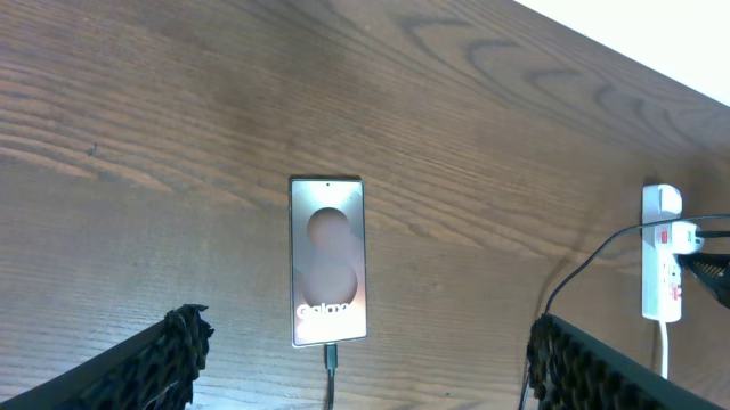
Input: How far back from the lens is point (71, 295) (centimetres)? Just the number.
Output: 29.7
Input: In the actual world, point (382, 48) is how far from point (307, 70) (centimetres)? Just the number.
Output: 9.7
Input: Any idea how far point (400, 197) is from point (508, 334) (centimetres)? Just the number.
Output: 22.0
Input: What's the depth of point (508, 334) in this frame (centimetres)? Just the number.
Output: 45.7
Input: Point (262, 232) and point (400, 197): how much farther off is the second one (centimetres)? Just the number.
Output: 6.0
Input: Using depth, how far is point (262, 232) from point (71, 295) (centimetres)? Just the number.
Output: 15.9
